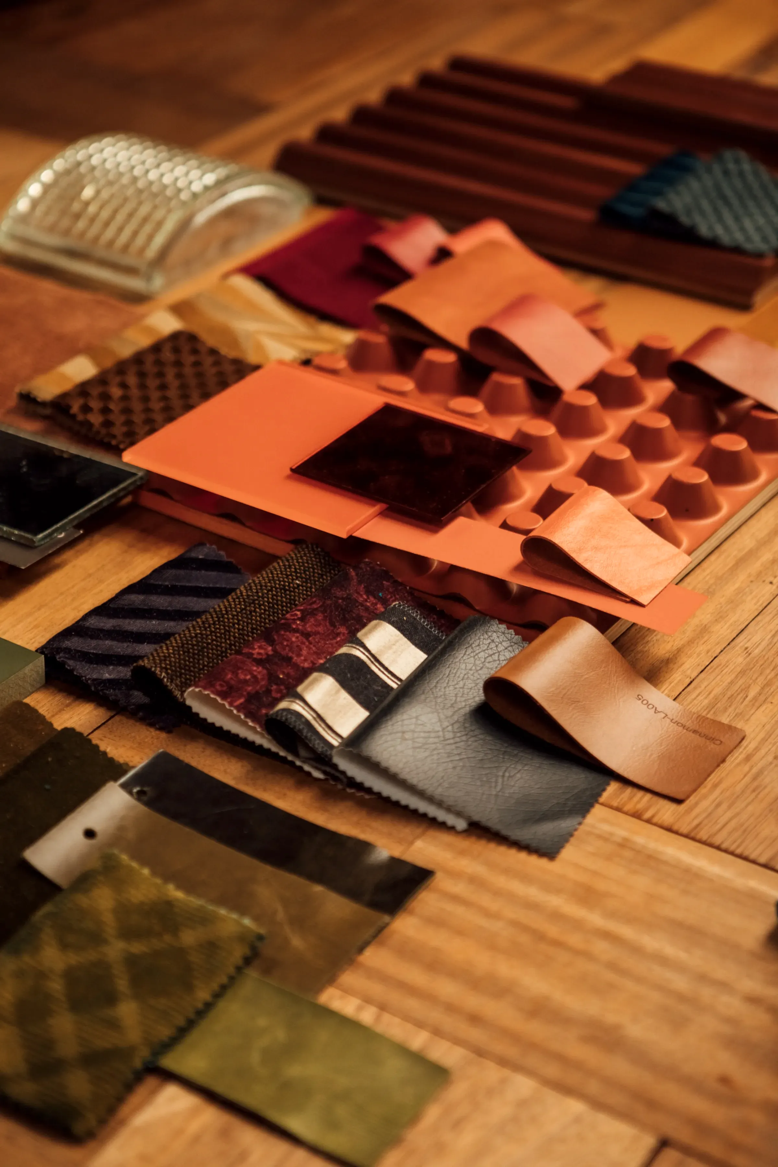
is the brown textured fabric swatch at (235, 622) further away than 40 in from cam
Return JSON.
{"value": false}

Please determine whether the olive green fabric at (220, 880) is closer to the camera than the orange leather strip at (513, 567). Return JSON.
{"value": true}

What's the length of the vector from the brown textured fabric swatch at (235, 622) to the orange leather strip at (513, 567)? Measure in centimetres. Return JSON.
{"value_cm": 11.2}

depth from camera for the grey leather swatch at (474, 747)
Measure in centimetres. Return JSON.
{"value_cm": 75.7}

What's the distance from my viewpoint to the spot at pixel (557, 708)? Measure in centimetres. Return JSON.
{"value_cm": 75.3}

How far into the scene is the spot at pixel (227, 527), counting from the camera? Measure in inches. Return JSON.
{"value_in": 34.9}

